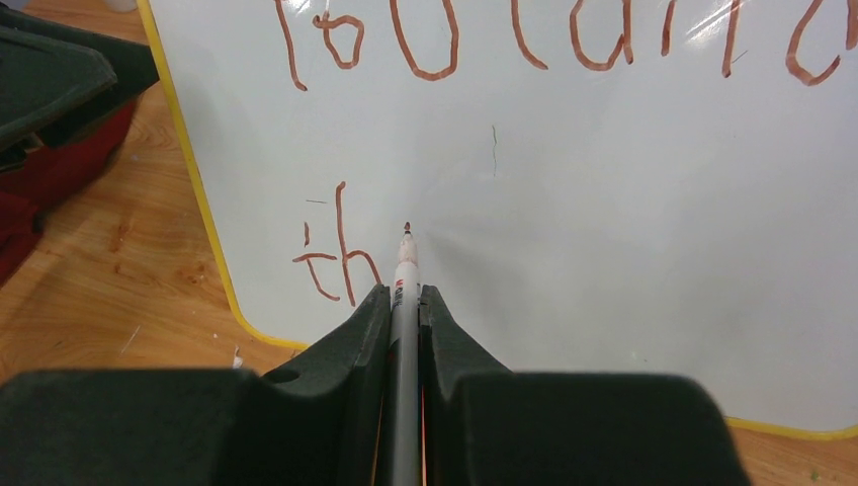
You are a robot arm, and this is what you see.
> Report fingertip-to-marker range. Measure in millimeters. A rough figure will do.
About 71mm
